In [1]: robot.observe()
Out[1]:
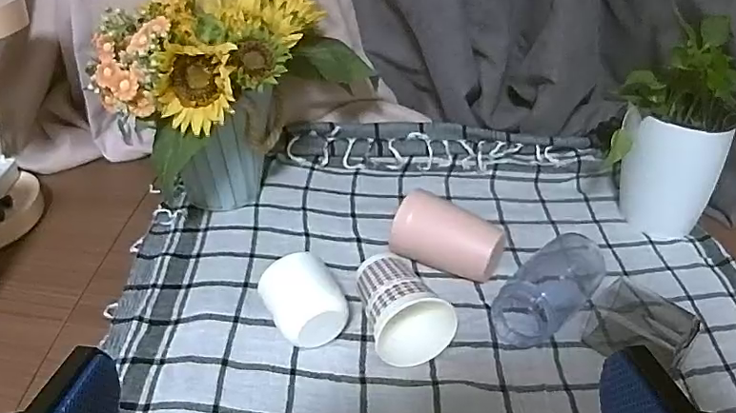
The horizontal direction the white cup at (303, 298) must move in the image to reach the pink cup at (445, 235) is right.
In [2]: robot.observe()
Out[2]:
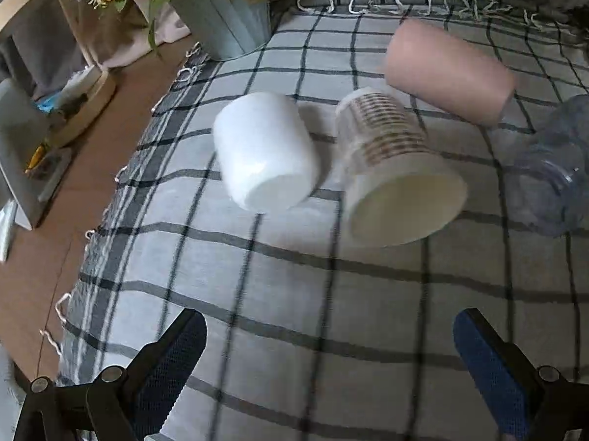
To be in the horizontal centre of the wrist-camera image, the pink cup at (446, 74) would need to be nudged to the left.
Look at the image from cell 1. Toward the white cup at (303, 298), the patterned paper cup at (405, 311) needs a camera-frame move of 8.6 centimetres left, 1.0 centimetres up and 0.8 centimetres forward.
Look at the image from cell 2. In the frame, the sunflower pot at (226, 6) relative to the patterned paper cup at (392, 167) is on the left.
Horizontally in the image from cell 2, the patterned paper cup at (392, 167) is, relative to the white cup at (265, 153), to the right.
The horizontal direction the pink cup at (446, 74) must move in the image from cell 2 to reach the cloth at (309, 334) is left.
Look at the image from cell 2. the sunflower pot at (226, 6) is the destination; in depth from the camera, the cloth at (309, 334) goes farther
